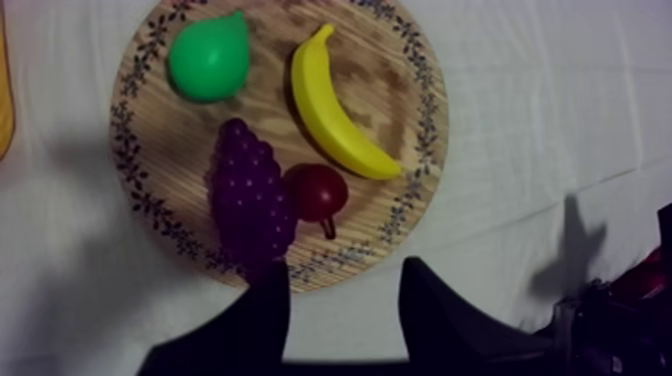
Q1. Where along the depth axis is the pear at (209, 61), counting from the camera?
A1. 27.2 cm

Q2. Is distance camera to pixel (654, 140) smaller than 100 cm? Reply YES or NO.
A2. YES

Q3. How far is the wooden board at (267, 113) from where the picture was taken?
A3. 34.4 cm

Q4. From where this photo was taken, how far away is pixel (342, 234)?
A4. 36.0 cm

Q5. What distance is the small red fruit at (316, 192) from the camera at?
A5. 31.6 cm

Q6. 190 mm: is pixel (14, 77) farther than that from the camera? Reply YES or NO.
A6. YES

